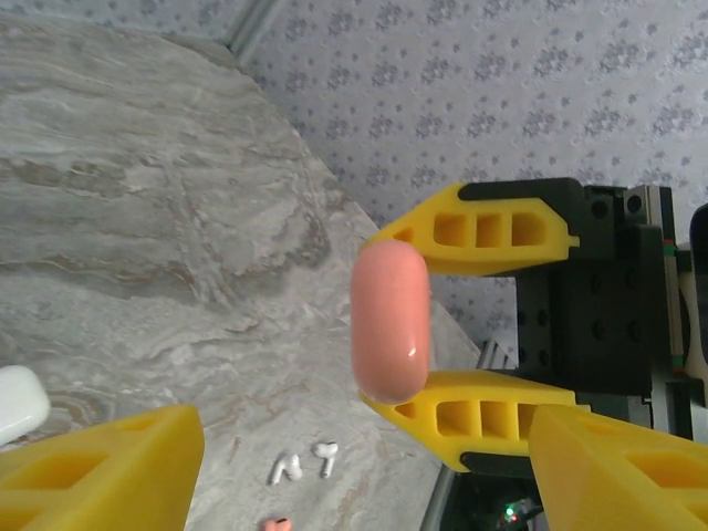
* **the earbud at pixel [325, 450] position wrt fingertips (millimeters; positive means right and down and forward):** [-31, 272, 227]
